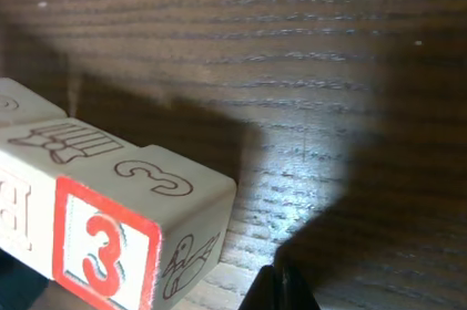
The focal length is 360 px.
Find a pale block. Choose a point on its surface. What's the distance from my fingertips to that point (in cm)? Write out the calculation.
Where the fingertips would meet: at (275, 295), depth ≈ 9.5 cm
Pale block: at (142, 208), depth ≈ 7.3 cm
Ahead = object depth - fingertip depth = 7.3 - 9.5 = -2.2 cm
Right of the fingertips ≈ -2.7 cm
Down from the fingertips ≈ -2.6 cm
Distance = √(ahead² + right² + down²) = √((-2.2)² + (-2.7)² + (-2.6)²) = 4.3 cm
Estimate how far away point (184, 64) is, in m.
0.092
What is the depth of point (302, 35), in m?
0.078
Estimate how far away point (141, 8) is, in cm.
9.2
